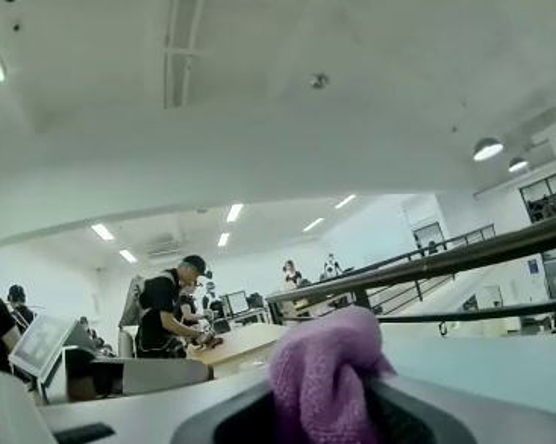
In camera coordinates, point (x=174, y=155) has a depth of 2541mm.
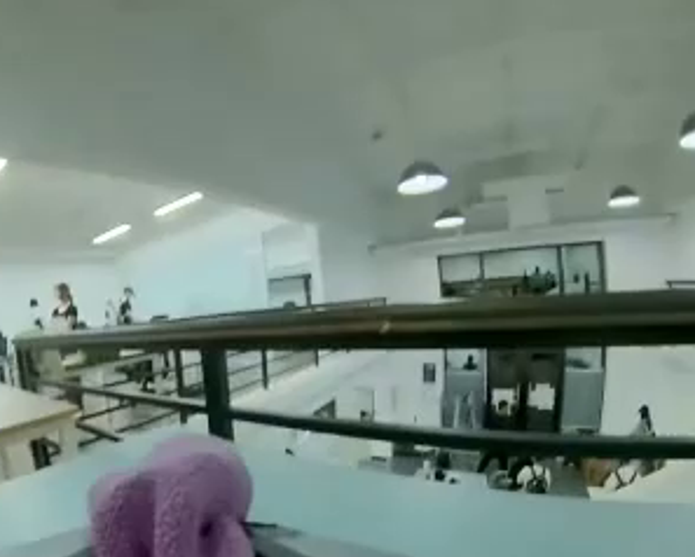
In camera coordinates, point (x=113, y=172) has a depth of 2173mm.
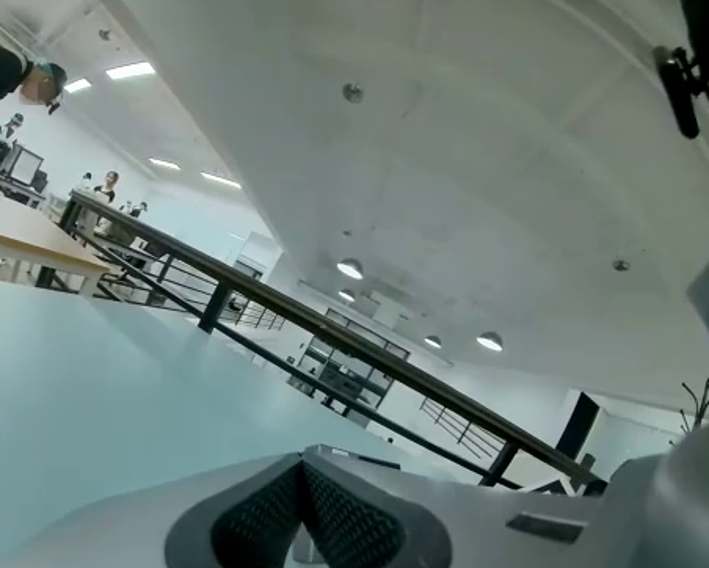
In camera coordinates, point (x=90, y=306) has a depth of 345mm.
